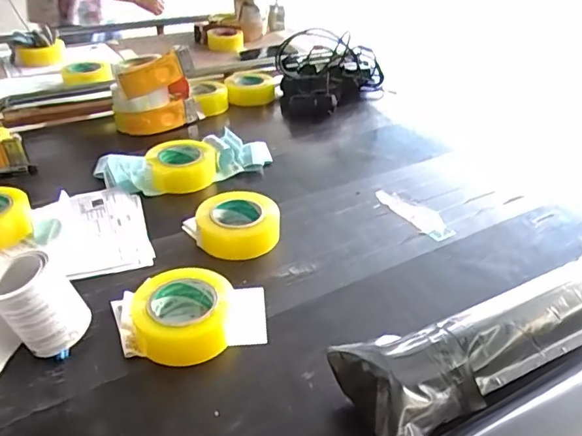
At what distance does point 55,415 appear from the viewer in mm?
558

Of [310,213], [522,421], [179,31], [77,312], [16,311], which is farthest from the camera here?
[179,31]

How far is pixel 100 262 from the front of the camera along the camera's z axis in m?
0.761

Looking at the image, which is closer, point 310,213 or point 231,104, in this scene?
point 310,213

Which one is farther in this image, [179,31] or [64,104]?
[179,31]

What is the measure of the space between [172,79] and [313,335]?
68.8 centimetres

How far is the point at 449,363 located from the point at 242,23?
4.502ft

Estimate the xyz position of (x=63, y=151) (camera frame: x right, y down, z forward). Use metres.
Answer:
(-0.458, -0.135, 1.044)

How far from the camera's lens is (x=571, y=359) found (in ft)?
1.863

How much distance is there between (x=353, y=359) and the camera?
0.530 m

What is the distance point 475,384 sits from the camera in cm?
52.2

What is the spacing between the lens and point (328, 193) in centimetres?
93.2

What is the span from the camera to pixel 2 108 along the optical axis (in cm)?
120.7

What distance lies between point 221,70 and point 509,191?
0.835 metres

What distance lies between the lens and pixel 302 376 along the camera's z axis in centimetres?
59.4

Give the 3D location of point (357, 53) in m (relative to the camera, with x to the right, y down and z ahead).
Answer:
(0.166, -0.411, 1.289)

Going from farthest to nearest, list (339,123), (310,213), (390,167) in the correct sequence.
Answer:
(339,123), (390,167), (310,213)

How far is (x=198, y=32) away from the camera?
1.565 metres

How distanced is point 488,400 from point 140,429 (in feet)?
1.170

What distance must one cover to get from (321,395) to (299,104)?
766 mm

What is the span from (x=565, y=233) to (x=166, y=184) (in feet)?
2.232

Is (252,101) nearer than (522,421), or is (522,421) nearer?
(522,421)

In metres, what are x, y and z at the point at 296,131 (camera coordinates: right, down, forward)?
(0.012, -0.201, 1.204)
